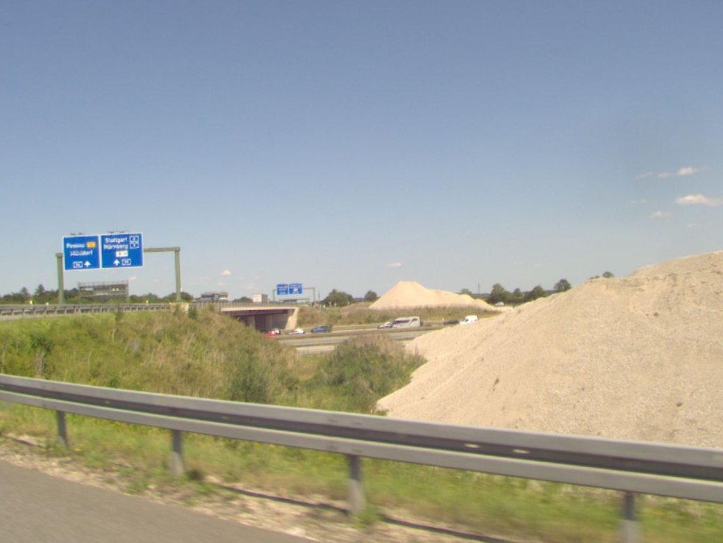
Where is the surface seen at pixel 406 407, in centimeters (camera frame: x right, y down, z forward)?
(280, 808, 4203)

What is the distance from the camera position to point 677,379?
1020 inches

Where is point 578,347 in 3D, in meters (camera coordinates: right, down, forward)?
(9.79, 3.29, 30.90)

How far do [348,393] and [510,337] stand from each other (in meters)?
17.3

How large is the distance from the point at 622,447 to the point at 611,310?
912 centimetres

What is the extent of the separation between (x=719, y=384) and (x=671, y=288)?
22.9ft

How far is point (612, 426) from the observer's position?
2554 cm

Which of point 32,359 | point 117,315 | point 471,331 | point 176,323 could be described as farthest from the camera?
point 176,323

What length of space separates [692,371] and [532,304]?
17.9 m

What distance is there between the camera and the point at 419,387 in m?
44.1

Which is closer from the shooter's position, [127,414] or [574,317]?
[127,414]

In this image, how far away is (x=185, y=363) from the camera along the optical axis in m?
50.1

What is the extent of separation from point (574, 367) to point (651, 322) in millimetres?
3750

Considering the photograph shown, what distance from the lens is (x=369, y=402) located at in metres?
45.8

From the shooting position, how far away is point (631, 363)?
27.9m

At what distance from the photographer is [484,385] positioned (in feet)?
108

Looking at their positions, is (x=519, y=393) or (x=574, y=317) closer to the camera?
(x=519, y=393)

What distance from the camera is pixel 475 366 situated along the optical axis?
121ft

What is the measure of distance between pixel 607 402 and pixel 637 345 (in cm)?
340

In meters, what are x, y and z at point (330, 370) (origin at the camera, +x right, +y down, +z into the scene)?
(-2.94, 9.29, 65.68)

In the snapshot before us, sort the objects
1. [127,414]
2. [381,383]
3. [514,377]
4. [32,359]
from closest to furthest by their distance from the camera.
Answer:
[127,414] < [32,359] < [514,377] < [381,383]

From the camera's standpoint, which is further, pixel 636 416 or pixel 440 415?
pixel 440 415

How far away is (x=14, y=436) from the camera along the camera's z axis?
8080mm
